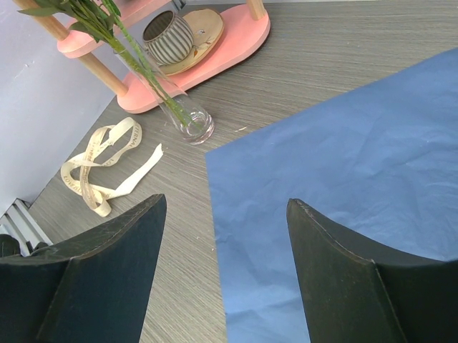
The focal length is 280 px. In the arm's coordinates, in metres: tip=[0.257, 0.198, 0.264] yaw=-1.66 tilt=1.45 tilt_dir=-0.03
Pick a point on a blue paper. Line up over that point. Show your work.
Blue paper: at (369, 156)
Going straight down, the gripper lands at: (313, 284)
Error right in the image: about 0.101 m
Error up in the image: about 0.157 m
Image right, in the arm's axes = (cos(yaw), sin(yaw)) = (cos(-1.66), sin(-1.66)) = (-0.089, -0.996)
Image up, in the arm's axes = (-sin(yaw), cos(yaw)) = (0.996, -0.089)
Move = error right * image right + error up * image up = 0.101 * (-0.089, -0.996) + 0.157 * (0.996, -0.089) = (0.147, -0.115) m
Target = tip + move = (0.257, 0.198) + (0.147, -0.115) = (0.404, 0.083) m
Distance to move = sqrt(0.147^2 + (-0.115)^2) = 0.187 m
Lined up to begin with (within 0.02 m)? 0.187 >= 0.02, so no
